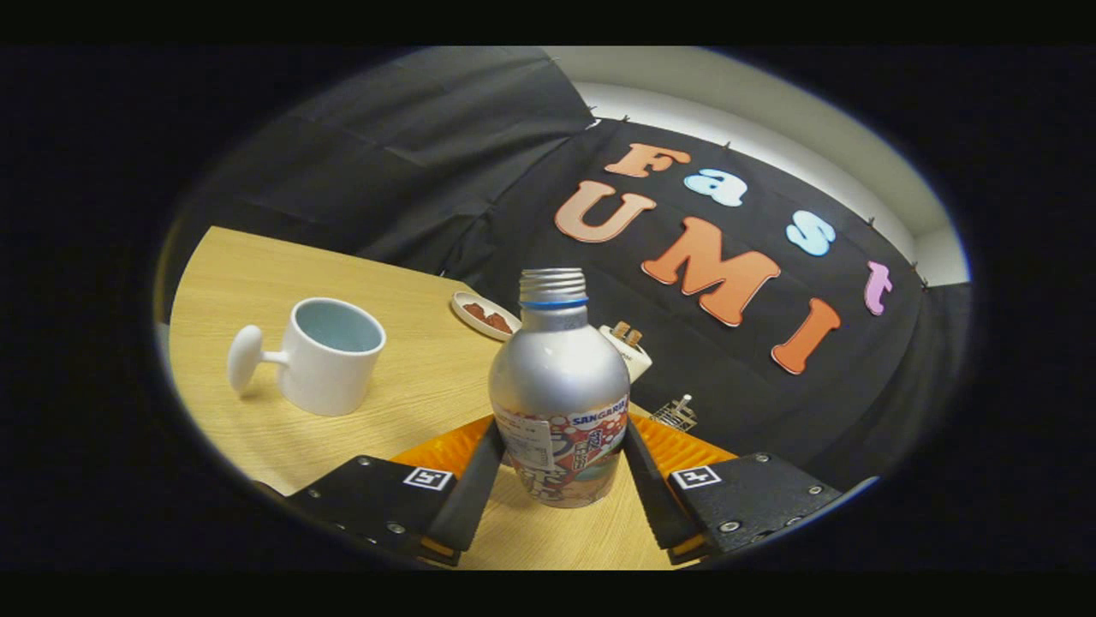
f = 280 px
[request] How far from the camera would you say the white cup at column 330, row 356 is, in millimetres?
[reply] Roughly 137 millimetres from the viewpoint.
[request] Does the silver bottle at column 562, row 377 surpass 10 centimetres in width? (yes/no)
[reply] no
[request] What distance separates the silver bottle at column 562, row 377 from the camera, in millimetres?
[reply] About 98 millimetres from the camera.
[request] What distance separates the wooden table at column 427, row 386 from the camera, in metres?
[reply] About 0.316 metres.
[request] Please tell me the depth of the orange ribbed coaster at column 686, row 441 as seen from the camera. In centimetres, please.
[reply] I'd estimate 10.0 centimetres.
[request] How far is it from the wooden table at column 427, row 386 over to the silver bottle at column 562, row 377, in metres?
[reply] My estimate is 0.281 metres.
